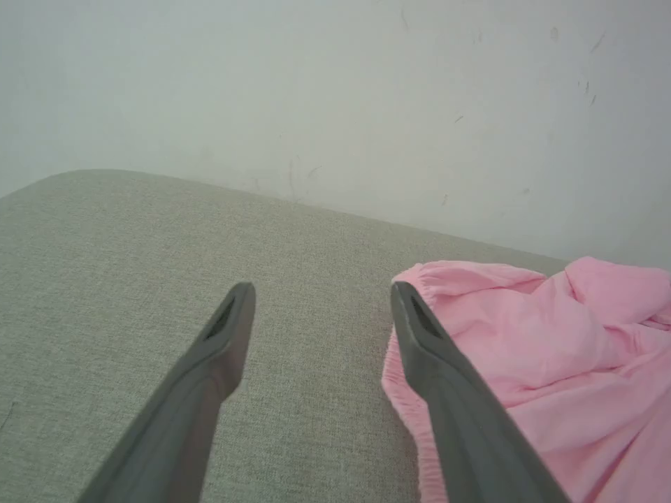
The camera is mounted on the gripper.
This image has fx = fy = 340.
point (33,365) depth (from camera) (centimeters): 19.0
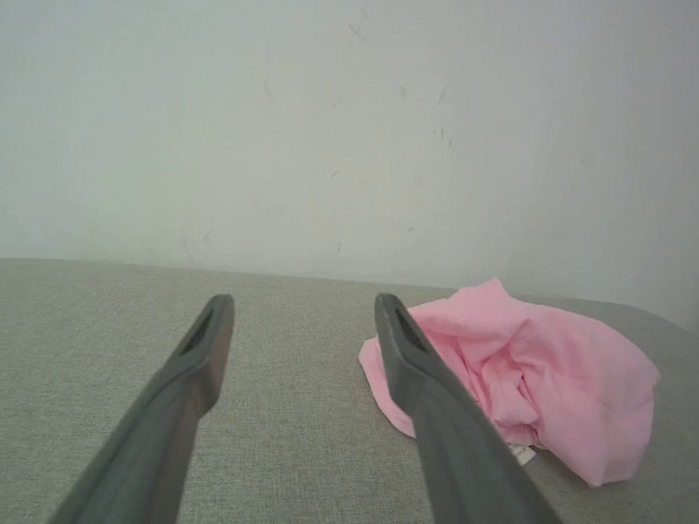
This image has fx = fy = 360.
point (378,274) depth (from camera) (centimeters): 68.9
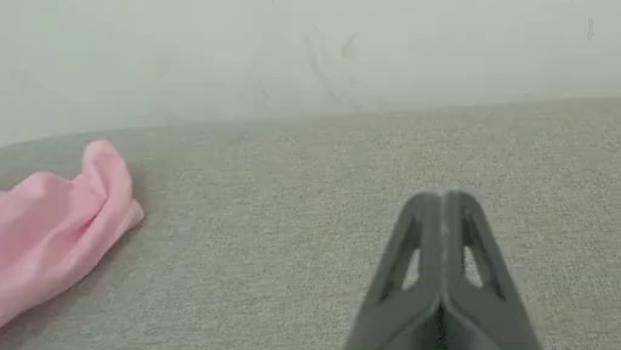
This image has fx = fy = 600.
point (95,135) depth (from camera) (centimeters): 52.5
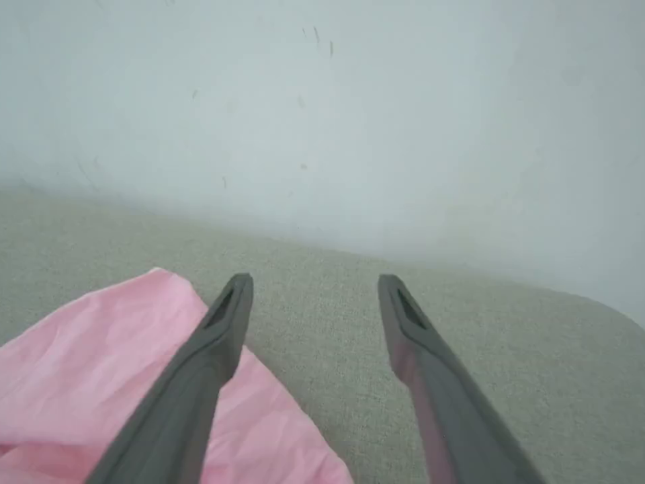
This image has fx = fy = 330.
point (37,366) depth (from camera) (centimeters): 17.4
